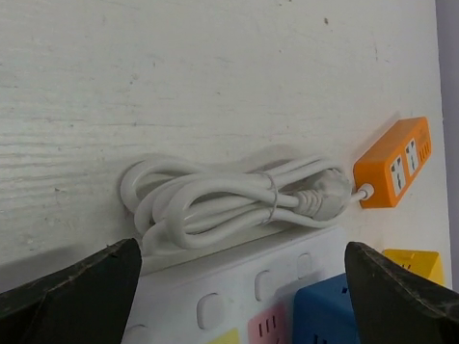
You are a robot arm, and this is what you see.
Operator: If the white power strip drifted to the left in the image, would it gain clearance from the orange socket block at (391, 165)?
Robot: yes
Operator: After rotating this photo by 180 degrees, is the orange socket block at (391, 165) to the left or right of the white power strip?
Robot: left
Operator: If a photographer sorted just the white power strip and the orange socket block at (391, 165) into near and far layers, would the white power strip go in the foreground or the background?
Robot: the foreground
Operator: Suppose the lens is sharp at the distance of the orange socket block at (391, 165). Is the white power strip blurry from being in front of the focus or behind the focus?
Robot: in front of the focus
